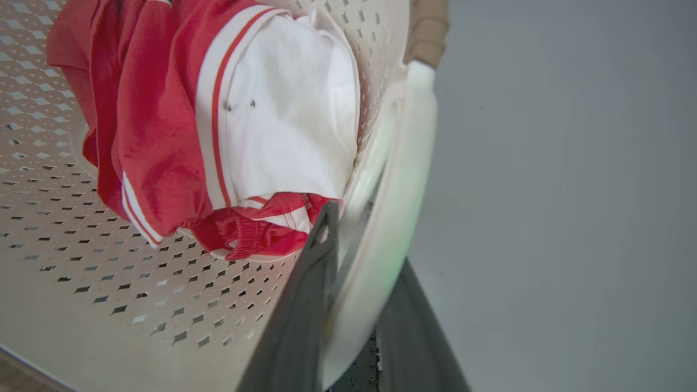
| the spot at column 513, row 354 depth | 13.7 inches |
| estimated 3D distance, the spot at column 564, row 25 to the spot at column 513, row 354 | 17.9 inches |
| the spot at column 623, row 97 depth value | 13.8 inches |
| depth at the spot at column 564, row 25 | 13.9 inches |
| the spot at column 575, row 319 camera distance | 13.5 inches |
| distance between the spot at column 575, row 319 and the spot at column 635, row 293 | 3.6 inches |
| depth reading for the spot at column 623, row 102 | 13.8 inches |
